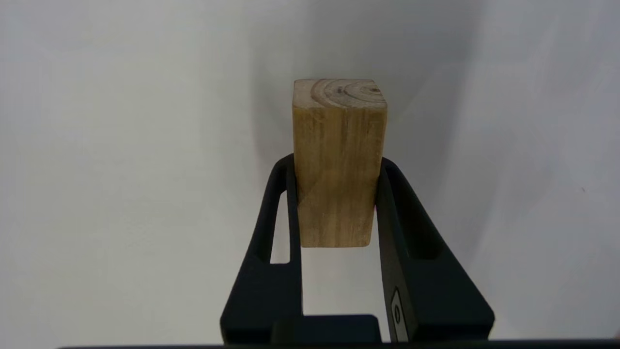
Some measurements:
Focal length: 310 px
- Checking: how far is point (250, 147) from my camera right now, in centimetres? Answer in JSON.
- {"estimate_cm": 13.9}
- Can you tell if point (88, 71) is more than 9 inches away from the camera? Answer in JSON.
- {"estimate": false}
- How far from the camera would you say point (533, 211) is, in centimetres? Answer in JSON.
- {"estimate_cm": 15.0}
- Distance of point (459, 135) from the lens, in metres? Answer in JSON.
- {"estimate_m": 0.132}
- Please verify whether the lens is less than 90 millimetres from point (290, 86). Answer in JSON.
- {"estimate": false}
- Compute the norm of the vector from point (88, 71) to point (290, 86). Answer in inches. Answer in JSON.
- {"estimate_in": 3.2}
